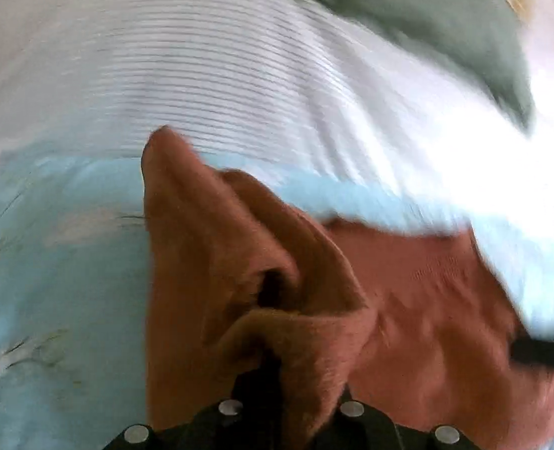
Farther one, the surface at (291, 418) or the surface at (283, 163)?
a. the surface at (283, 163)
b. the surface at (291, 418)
a
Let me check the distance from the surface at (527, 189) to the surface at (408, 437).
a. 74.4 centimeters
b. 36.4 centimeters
a
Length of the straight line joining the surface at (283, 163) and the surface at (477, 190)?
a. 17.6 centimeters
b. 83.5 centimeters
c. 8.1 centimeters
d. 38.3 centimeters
d
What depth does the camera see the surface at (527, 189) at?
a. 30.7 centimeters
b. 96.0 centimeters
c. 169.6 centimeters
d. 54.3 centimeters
d
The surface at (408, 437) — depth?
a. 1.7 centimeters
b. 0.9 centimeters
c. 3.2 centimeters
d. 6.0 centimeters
d
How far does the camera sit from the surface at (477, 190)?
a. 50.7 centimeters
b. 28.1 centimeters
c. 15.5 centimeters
a
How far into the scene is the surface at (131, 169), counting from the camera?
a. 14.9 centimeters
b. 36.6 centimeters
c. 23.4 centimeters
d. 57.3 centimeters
b
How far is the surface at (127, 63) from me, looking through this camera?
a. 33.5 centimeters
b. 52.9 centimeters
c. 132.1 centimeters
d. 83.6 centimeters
a
